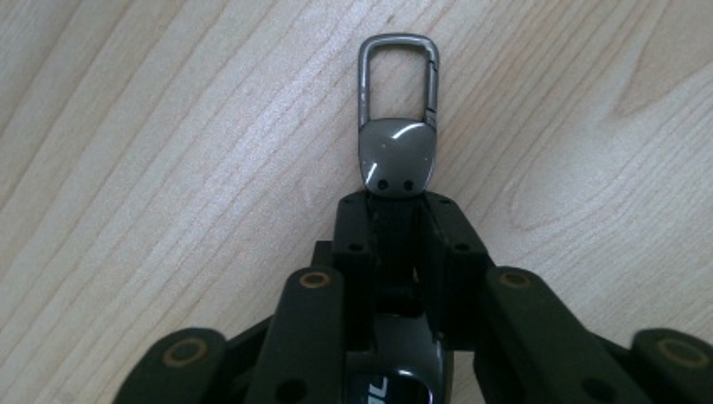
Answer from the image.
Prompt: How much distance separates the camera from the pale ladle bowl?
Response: Pale ladle bowl not visible.

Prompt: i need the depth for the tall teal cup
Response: Tall teal cup not found.

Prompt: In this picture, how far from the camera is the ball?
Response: No ball in this image.

